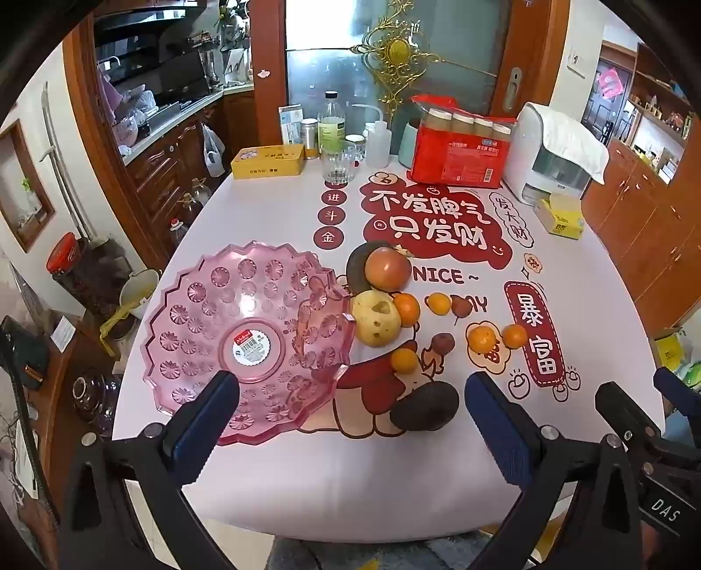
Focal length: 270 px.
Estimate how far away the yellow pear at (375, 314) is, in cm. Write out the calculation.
Real size ≈ 7.3 cm
Endpoints: (370, 290), (383, 346)
Size in the image = √((383 - 370)² + (346 - 290)²) = 57 px
Depth = focal length × real size / size in the image = 270 × 7.3 / 57 = 34.6 cm
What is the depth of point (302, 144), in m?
0.640
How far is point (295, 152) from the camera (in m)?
0.610
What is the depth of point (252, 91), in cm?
153.8
